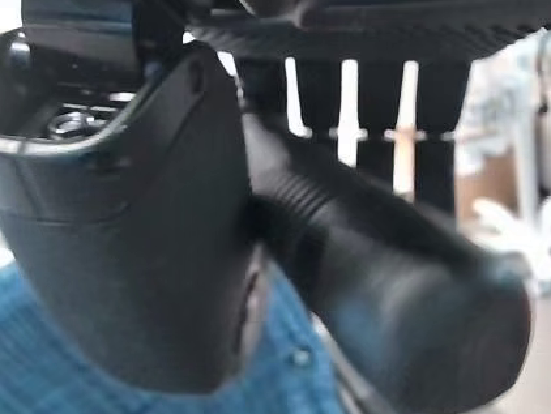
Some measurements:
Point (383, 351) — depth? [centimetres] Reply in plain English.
Point (383, 351) has a depth from the camera of 6.8 cm.
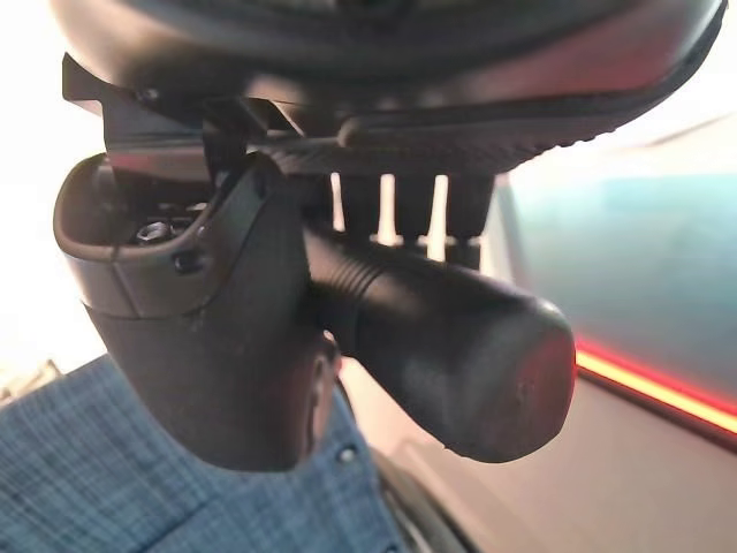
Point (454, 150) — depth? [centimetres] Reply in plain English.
Point (454, 150) has a depth from the camera of 6.8 cm.
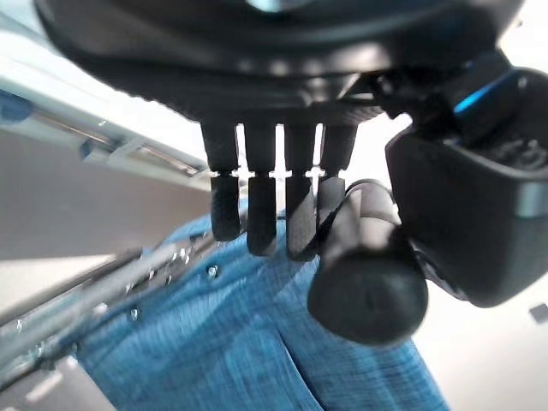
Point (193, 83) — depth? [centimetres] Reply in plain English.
Point (193, 83) has a depth from the camera of 6.1 cm.
